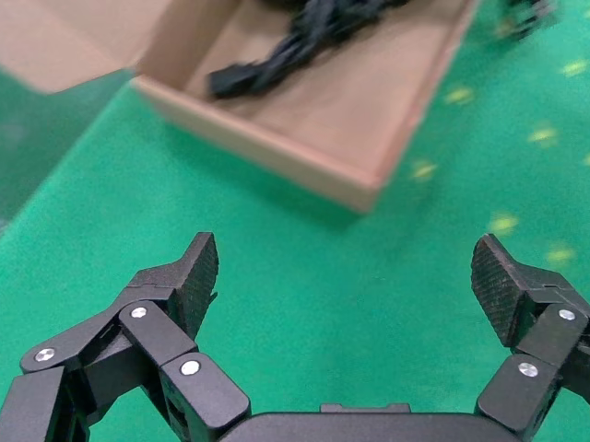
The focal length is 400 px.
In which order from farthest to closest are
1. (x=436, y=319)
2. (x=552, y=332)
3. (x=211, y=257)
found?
(x=436, y=319)
(x=211, y=257)
(x=552, y=332)

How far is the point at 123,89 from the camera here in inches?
12.89

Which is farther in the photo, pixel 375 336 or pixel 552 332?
pixel 375 336

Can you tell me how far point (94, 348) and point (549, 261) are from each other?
28.1 centimetres

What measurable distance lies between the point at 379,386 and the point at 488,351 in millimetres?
76

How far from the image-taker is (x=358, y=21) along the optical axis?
0.30 meters

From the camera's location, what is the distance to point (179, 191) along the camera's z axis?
0.999ft

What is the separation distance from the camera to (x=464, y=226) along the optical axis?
280 millimetres

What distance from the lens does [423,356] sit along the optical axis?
261 mm

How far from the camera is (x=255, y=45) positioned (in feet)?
1.04

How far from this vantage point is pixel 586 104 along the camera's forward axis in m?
0.29

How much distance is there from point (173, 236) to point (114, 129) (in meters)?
0.10

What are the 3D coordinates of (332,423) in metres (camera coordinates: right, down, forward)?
(0.007, 0.036, 0.069)

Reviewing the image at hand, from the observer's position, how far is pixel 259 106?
0.30m

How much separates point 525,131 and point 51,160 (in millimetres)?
364

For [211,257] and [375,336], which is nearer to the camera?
[211,257]

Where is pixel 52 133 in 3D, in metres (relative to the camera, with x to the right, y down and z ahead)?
(-0.191, -0.069, 0.328)

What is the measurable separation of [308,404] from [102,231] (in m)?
0.19

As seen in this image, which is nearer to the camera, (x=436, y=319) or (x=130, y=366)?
(x=130, y=366)

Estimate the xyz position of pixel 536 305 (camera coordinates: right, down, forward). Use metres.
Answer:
(0.068, 0.024, 0.108)

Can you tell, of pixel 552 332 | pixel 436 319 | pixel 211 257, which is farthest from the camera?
pixel 436 319

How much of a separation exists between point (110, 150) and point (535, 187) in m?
0.32

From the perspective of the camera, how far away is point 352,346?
26.8cm
